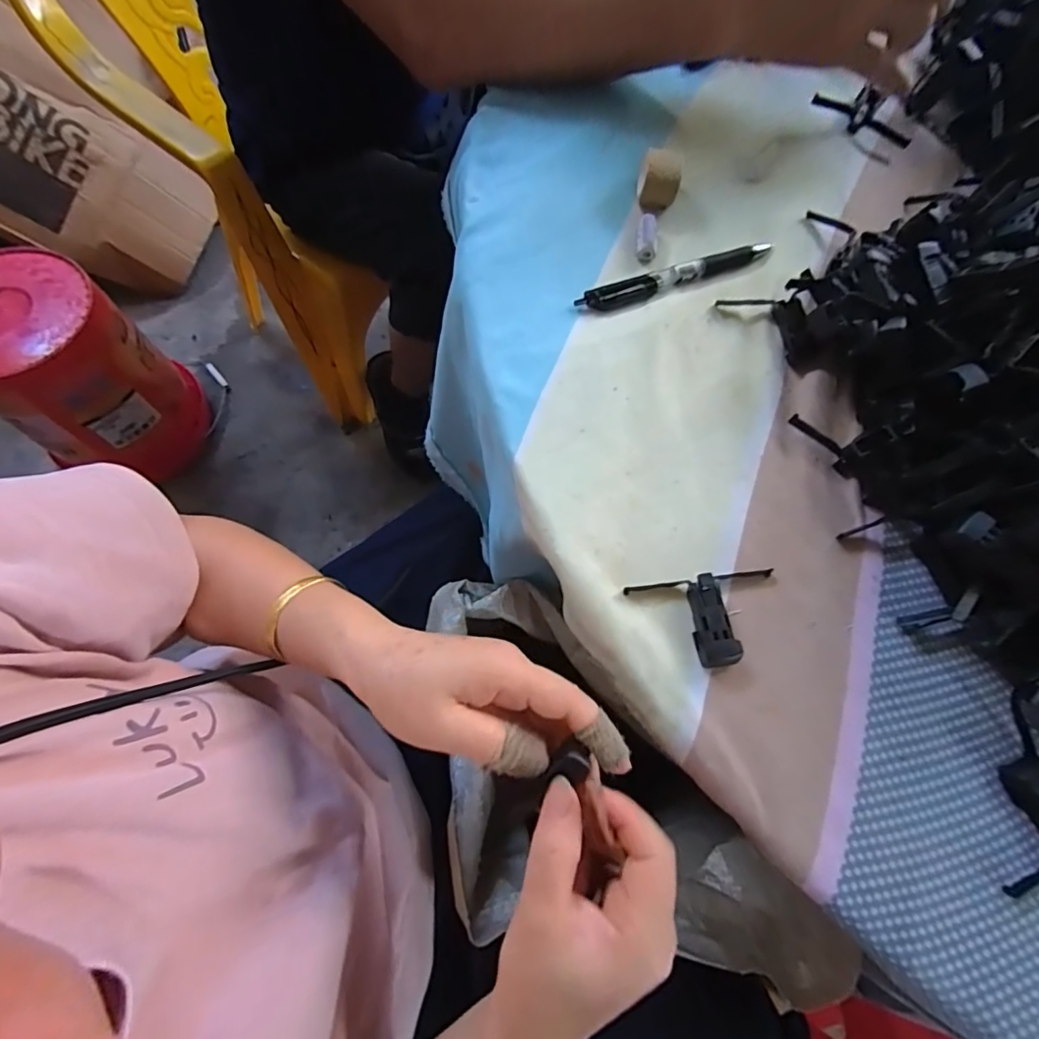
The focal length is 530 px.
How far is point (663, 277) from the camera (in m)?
0.352
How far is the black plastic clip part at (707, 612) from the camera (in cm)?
28.4
